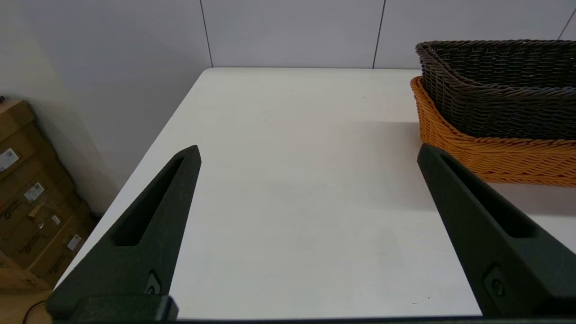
Question: Is the spot at pixel column 240, row 194 less than 0.6 meters from the camera? (yes/no)
Answer: yes

Question: What's the depth of the spot at pixel column 384, row 172 in this frame? Answer in a sentence.
Answer: That's 0.414 meters.

Question: Roughly how far is the spot at pixel column 458, row 197 from the spot at pixel column 359, row 308 in the actual scene? Answer in a sentence.
Answer: The distance is about 0.213 meters.

Question: Is the camera closer to the spot at pixel column 22, row 151 than to the spot at pixel column 401, row 298? (yes/no)
Answer: no

Question: How far from the camera would you say the spot at pixel column 359, row 308 is? Tell me briefly.
Answer: Roughly 0.270 meters.

Question: Depth check: which is nearer the camera, the spot at pixel column 273, row 222 or the spot at pixel column 458, row 197? Answer in a sentence.
Answer: It's the spot at pixel column 458, row 197.

Question: How distant is the spot at pixel column 273, row 222 from the spot at pixel column 240, row 194? Tell me briefly.
Answer: About 0.063 meters apart.

